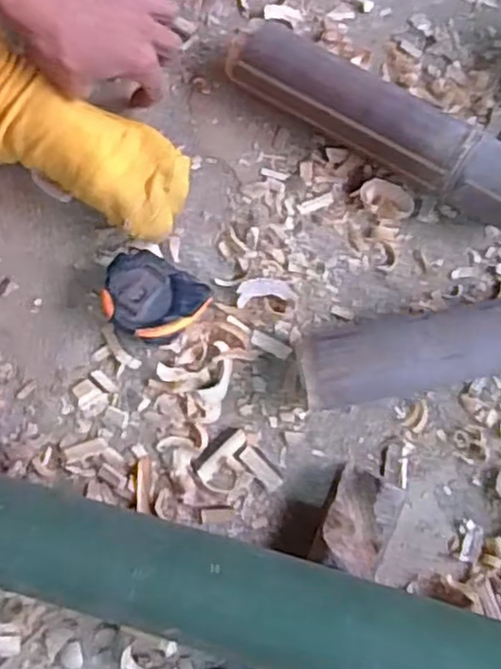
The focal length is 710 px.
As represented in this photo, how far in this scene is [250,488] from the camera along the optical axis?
501mm

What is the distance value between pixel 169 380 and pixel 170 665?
18.6 cm

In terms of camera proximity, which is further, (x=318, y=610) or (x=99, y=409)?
(x=99, y=409)

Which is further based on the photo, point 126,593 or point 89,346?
point 89,346

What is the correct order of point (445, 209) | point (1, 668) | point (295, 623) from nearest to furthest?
point (295, 623), point (1, 668), point (445, 209)

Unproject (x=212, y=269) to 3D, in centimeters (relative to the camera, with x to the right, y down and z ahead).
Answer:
(-2.8, -4.9, 53.0)

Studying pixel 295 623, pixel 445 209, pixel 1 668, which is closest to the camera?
pixel 295 623

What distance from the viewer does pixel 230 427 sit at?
50.6cm

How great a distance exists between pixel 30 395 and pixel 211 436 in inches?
5.18

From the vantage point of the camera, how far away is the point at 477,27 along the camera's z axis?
0.565m

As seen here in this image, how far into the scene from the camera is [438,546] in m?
0.499

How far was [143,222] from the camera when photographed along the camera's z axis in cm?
49.0

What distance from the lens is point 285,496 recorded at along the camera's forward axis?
19.77 inches

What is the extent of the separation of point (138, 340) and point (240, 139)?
177 millimetres

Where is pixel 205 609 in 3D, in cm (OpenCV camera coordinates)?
(-2.5, 15.2, 40.4)

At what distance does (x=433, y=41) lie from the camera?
22.13 inches

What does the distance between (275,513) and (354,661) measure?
0.407 feet

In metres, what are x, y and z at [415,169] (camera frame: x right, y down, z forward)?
(0.119, -0.119, 0.504)

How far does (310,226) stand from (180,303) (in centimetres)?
12.2

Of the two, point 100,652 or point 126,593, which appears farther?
point 100,652

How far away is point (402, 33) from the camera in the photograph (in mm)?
564

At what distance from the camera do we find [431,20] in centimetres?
56.5

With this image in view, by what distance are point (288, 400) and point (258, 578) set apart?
138mm
